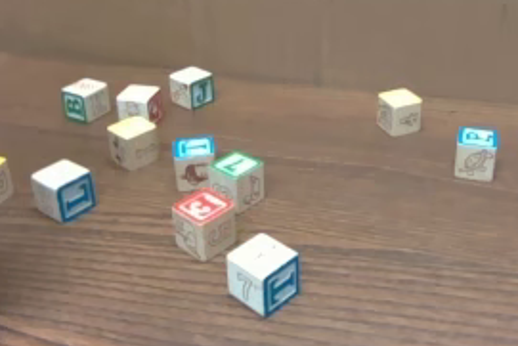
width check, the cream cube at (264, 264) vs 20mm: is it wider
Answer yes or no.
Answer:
Yes.
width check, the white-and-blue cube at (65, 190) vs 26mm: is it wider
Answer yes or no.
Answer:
Yes.
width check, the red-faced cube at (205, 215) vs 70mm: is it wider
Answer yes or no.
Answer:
No.
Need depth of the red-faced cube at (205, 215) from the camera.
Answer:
About 396mm.
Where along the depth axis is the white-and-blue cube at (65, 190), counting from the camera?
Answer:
About 433mm.
